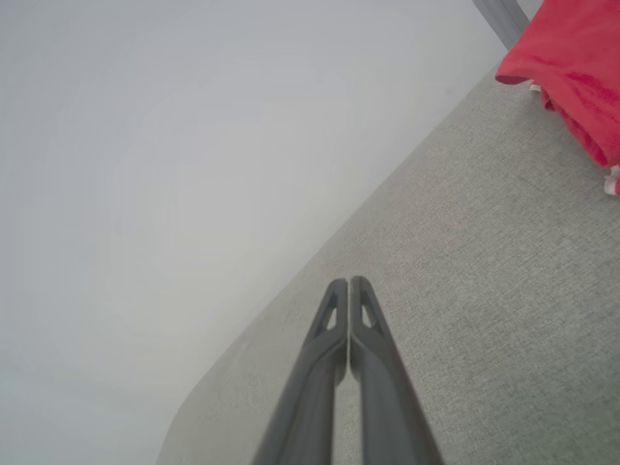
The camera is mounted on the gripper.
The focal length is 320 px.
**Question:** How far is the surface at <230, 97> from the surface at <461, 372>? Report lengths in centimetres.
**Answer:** My estimate is 44.7 centimetres.

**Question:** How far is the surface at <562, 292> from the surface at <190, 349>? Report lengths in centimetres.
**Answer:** My estimate is 69.0 centimetres.

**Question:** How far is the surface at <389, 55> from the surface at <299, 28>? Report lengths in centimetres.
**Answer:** My estimate is 13.8 centimetres.

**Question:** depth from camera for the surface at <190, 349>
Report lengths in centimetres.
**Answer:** 68.7 centimetres.

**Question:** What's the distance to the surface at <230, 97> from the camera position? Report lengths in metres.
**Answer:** The camera is 0.466 metres from the surface at <230, 97>.

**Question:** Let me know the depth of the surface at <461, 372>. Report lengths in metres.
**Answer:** Maybe 0.171 metres.

